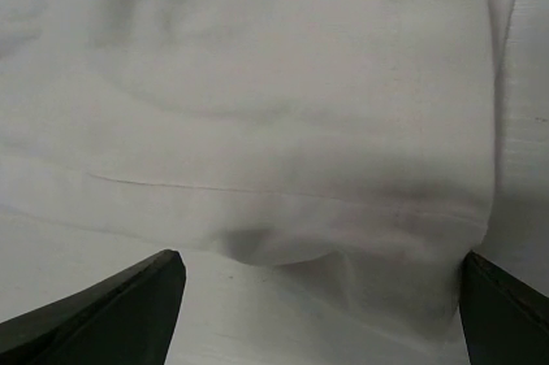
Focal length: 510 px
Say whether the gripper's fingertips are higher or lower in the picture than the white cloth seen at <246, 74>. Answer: Lower.
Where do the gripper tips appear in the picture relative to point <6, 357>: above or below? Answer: Above.
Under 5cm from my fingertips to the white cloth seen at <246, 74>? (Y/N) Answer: N.
